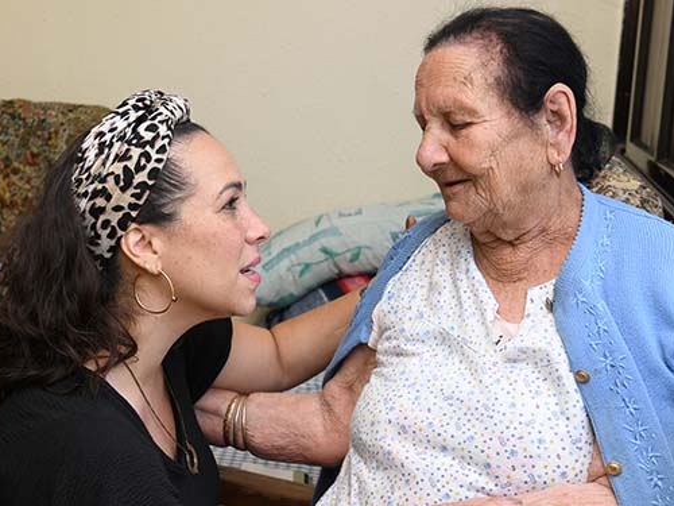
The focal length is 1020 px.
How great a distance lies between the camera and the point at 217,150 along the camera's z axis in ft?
4.86

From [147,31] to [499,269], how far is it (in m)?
2.19

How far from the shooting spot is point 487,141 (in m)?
1.44

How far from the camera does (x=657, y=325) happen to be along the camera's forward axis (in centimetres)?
137

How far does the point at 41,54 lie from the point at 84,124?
43cm

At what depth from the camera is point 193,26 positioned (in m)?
3.35

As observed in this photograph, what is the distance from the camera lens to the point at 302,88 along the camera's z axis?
3328 millimetres

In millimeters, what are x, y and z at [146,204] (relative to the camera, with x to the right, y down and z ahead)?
(-265, -67, 1403)

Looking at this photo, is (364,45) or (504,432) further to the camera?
(364,45)

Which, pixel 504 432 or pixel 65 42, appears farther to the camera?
pixel 65 42

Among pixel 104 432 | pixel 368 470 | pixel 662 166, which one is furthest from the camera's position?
pixel 662 166

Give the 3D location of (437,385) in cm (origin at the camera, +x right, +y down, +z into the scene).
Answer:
(14, 19, 147)

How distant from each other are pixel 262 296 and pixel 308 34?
904mm

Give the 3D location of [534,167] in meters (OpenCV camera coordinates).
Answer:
(0.28, -0.12, 1.46)

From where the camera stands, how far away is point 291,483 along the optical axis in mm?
1750

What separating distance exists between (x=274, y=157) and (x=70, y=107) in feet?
2.25

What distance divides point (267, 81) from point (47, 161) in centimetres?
76

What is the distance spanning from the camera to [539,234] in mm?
1499

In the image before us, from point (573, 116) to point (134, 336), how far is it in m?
0.71

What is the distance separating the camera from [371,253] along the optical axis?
2.92 meters

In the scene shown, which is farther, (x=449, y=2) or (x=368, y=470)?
(x=449, y=2)

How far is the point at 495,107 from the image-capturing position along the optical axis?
1.43m

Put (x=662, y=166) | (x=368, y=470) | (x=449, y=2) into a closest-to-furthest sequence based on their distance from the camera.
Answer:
(x=368, y=470) → (x=662, y=166) → (x=449, y=2)
